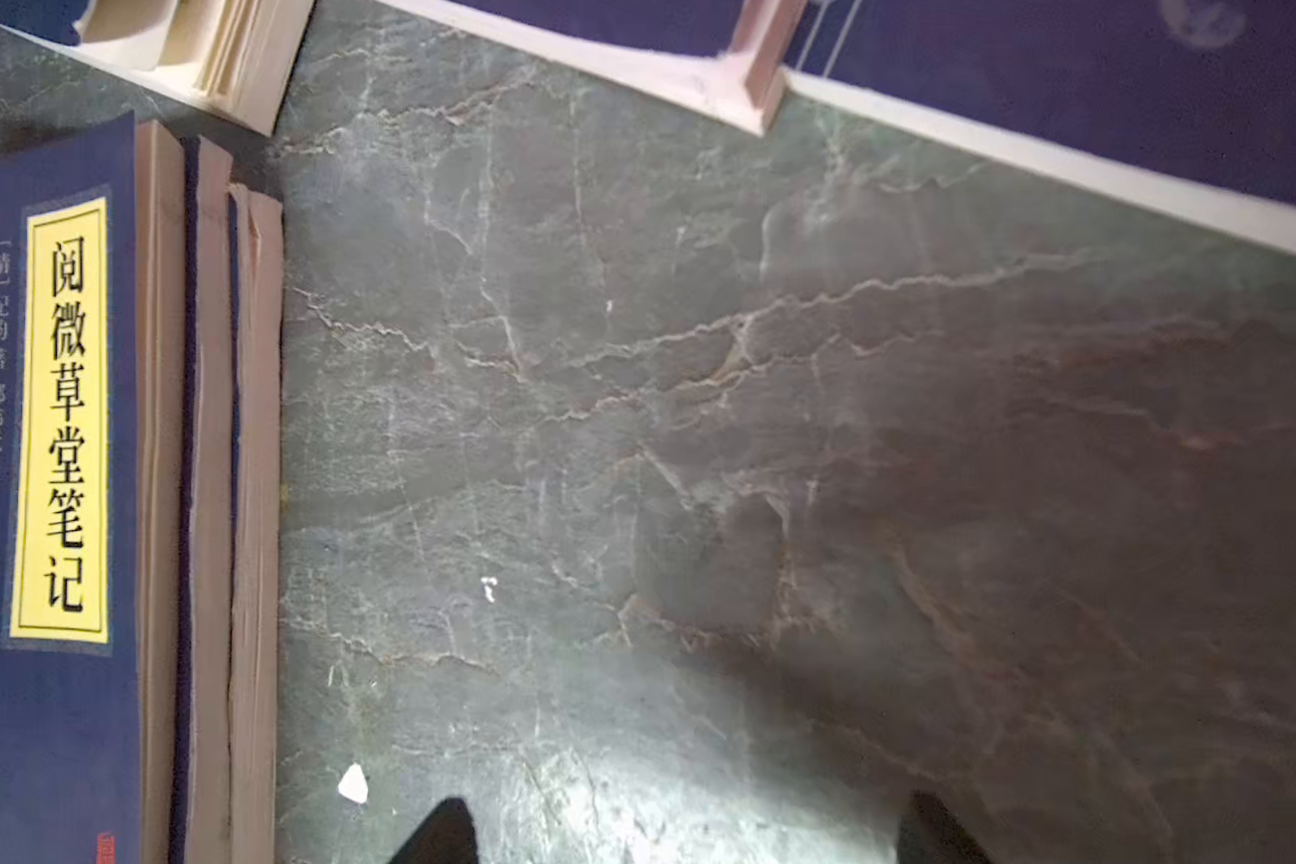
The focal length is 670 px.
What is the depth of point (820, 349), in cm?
12.9
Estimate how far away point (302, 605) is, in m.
0.174
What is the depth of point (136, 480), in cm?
14.8
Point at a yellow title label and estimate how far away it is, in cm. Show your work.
Position in the image: (61, 585)
Opposite edges: (59, 639), (69, 207)
Size in the image = √((69 − 59)² + (639 − 207)²) = 432 px
Actual size ≈ 9.4 cm
Depth = focal length × actual size / size in the image = 670 × 9.4 / 432 = 14.6 cm
